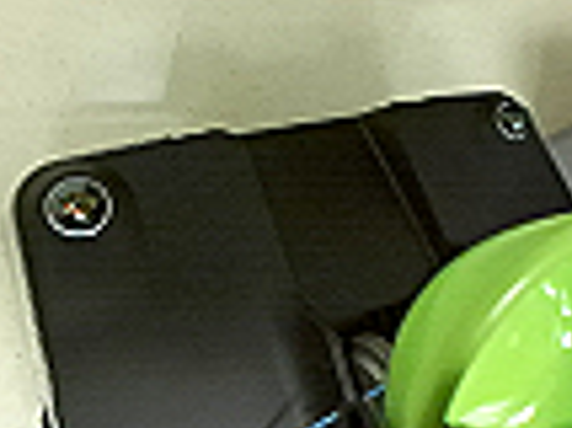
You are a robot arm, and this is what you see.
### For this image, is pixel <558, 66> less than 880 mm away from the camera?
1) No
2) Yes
1) No

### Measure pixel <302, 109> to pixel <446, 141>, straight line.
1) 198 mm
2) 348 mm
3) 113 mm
2) 348 mm

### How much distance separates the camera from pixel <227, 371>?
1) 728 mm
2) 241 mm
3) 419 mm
3) 419 mm

